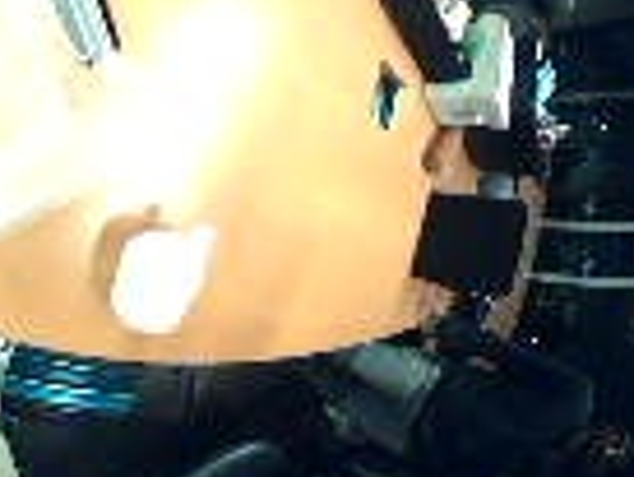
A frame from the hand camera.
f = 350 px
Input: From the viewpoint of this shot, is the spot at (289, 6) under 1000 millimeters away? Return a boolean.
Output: True
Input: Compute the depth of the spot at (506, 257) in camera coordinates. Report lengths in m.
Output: About 1.028 meters from the camera.
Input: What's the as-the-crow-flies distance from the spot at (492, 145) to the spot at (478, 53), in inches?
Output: Best guess: 18.1 inches.
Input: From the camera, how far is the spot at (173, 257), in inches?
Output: 16.7 inches or so.
